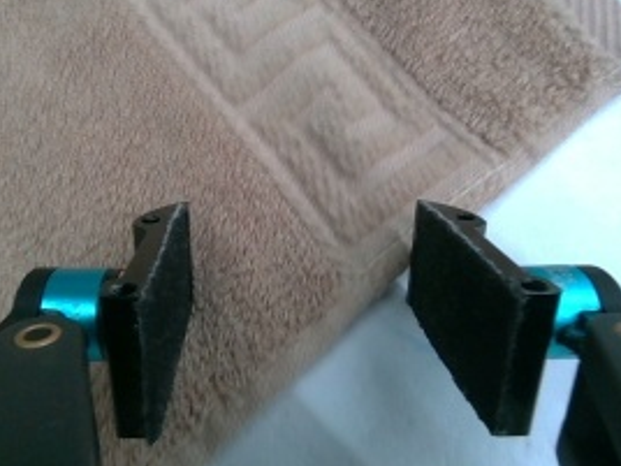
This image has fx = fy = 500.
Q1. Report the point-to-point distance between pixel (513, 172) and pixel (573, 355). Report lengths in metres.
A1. around 0.052 metres

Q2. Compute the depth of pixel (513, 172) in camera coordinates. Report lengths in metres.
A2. around 0.118 metres

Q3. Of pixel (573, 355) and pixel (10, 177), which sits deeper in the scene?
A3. pixel (10, 177)

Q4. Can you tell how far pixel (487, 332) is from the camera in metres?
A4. around 0.076 metres

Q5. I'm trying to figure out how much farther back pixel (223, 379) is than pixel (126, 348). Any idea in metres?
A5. around 0.023 metres

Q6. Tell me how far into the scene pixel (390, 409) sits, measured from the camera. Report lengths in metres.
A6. around 0.106 metres

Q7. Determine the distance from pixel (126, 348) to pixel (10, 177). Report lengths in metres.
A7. around 0.065 metres

